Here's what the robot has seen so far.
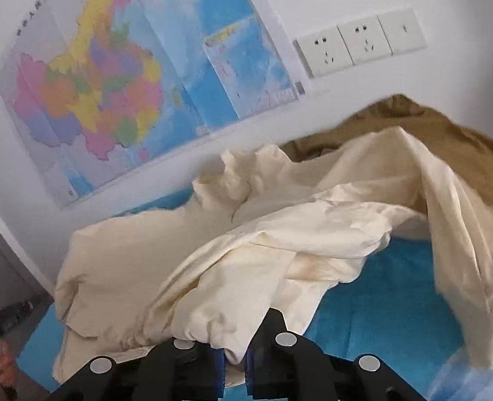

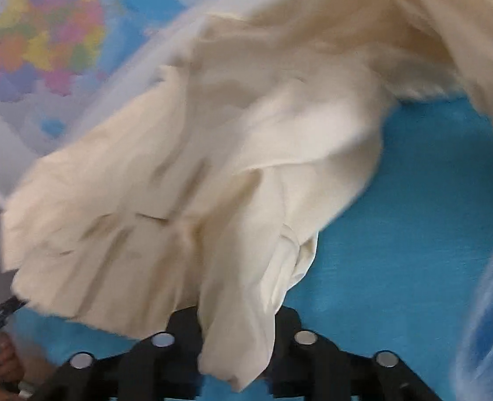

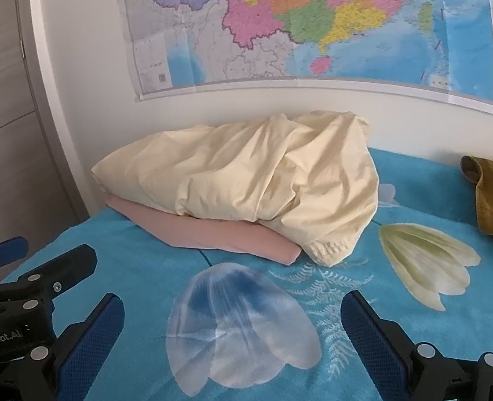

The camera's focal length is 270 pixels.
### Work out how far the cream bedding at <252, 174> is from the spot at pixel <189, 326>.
15.9 centimeters

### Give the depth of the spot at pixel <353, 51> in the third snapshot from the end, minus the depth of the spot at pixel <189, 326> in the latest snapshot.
21.2 centimeters

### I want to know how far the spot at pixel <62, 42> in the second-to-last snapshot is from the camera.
45.8 centimeters

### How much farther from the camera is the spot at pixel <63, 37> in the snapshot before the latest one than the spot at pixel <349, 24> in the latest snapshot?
13.9 centimeters

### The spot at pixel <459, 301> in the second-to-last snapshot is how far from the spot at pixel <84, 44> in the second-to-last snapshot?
73.4 centimeters

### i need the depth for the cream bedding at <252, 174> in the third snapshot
27.4 centimeters

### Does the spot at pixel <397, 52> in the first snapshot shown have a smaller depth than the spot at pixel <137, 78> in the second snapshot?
yep

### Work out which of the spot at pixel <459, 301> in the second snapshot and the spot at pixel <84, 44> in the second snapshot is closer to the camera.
the spot at pixel <459, 301> in the second snapshot

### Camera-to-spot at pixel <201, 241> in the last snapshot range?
30.3 centimeters

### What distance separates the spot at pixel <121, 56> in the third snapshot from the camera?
58.0 centimeters

